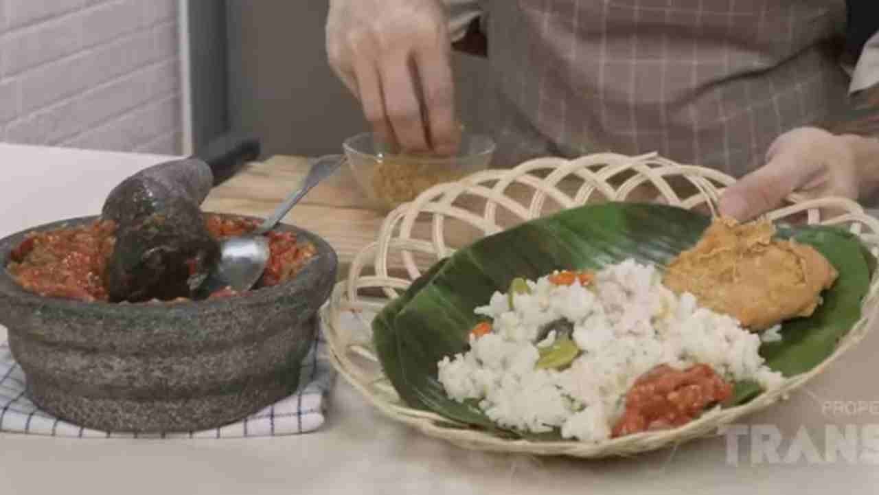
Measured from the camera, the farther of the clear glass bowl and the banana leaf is the clear glass bowl.
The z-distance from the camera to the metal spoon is 1.25 metres.
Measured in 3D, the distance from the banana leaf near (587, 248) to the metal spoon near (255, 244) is 0.23 metres.
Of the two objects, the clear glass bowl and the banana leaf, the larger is the banana leaf.
